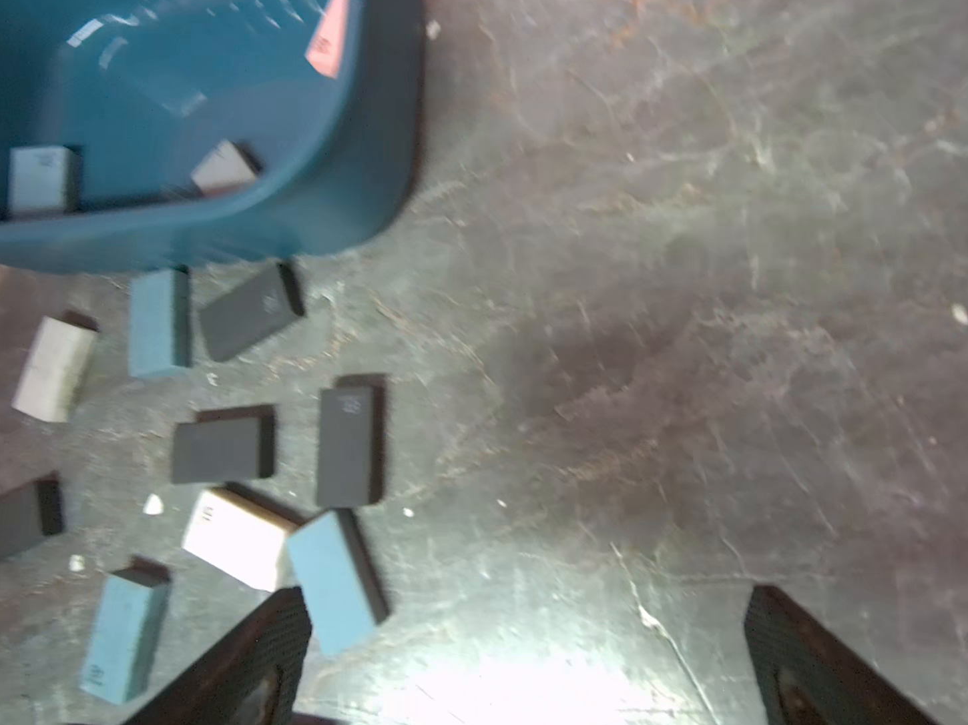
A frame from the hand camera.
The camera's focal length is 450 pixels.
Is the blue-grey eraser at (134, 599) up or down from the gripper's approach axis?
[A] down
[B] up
[A]
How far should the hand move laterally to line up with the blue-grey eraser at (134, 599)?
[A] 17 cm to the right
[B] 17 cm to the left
[B]
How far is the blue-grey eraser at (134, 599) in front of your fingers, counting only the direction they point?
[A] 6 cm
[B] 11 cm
[A]
